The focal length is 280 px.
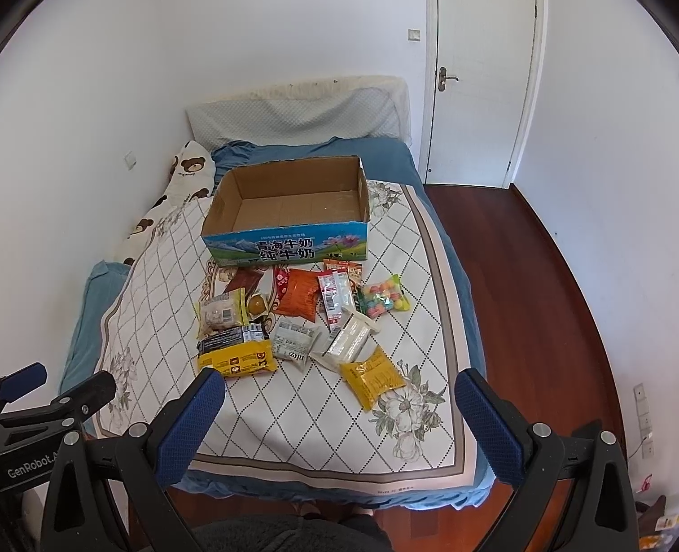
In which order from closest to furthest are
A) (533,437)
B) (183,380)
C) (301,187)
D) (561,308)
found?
1. (533,437)
2. (183,380)
3. (301,187)
4. (561,308)

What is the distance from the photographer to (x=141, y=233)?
3.816 feet

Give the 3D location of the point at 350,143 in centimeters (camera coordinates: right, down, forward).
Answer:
(7.5, -89.9, 172.4)

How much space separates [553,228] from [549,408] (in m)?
1.37

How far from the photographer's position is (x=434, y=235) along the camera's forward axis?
24.04 inches

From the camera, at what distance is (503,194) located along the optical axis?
2150 millimetres

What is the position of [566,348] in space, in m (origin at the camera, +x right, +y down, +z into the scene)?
(1.324, 0.397, 1.171)

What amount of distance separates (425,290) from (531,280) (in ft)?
4.76

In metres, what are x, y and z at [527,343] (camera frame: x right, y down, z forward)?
(1.028, 0.356, 1.225)

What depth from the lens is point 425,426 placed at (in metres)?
0.41

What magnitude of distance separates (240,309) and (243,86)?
1795 mm

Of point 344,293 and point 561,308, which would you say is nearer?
point 344,293

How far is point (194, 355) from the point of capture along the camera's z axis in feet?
1.68

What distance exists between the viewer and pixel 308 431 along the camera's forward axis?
0.41m

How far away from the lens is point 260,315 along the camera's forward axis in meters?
0.55

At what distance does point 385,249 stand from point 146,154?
1.57 meters

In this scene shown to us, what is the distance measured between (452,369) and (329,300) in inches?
10.33

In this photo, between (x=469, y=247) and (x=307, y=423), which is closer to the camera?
(x=307, y=423)

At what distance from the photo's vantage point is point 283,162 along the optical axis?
0.66 m

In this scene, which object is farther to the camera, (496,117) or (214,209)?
(496,117)

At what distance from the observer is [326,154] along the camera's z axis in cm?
165.5

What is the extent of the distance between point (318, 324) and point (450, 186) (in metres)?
2.16

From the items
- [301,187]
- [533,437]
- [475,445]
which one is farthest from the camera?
[301,187]
